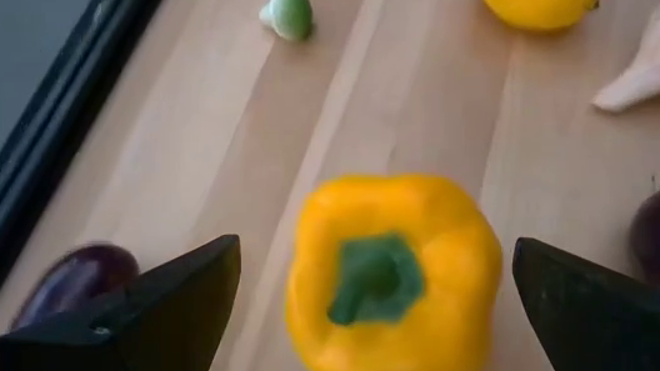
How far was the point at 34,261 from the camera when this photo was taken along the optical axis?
0.24 m

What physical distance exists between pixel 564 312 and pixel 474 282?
0.095ft

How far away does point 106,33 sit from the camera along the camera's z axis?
267mm

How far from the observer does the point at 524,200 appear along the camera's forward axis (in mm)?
191

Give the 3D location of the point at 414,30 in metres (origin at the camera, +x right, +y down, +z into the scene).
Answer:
(0.051, -0.093, 0.239)

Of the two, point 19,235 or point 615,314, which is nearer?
point 615,314

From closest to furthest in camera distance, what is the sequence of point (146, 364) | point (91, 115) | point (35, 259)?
point (146, 364) < point (35, 259) < point (91, 115)

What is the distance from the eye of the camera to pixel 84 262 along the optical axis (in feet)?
0.60

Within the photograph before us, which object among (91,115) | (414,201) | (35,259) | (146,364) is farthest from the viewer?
(91,115)

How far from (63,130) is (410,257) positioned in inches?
9.31

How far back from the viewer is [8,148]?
25.2 centimetres

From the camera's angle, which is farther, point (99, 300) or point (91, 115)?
point (91, 115)

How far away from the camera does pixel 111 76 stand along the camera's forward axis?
0.27m

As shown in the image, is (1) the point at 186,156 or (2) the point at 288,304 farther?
(1) the point at 186,156

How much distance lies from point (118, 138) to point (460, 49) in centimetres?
21.5

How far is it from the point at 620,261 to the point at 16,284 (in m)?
0.31

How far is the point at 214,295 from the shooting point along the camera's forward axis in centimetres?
8.8

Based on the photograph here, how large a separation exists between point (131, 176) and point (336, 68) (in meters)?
0.14

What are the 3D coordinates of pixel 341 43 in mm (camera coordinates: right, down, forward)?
(7, -87, 247)

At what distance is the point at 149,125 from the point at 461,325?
8.69 inches

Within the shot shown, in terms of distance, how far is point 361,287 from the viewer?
0.12 m

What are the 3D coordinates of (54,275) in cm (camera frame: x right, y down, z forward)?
(-12.2, 4.0, 18.3)

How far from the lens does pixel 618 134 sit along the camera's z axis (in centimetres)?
19.2
